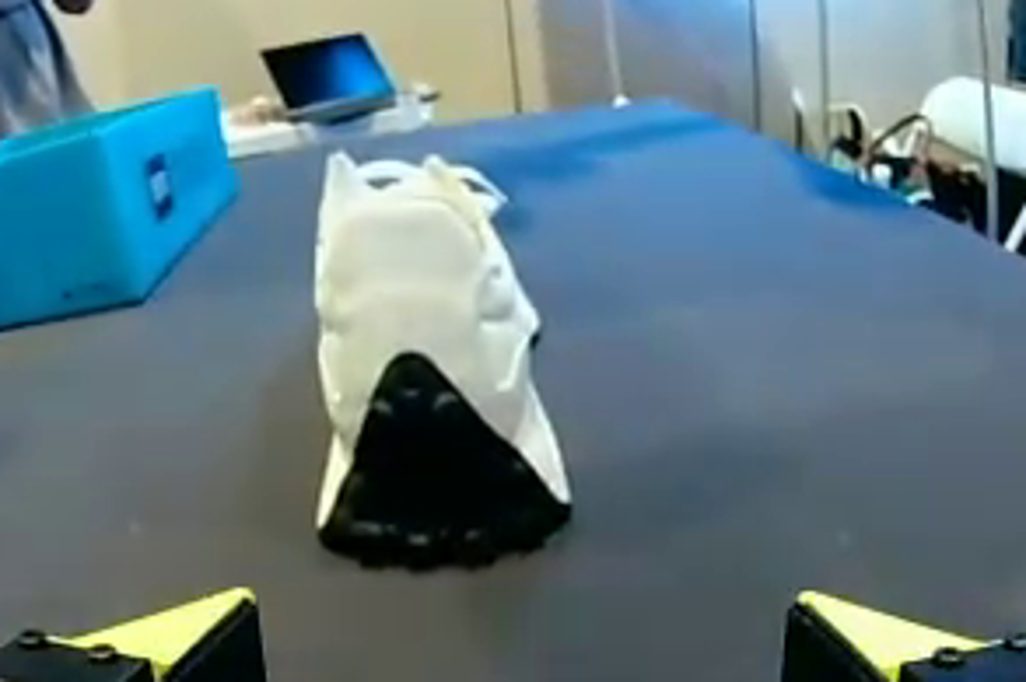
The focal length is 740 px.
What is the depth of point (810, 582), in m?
0.217
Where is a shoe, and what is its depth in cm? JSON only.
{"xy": [446, 473], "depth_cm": 23.3}
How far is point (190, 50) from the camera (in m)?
2.429
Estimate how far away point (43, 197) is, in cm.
47.6
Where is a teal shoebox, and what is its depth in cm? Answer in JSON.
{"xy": [57, 222], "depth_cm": 48.7}
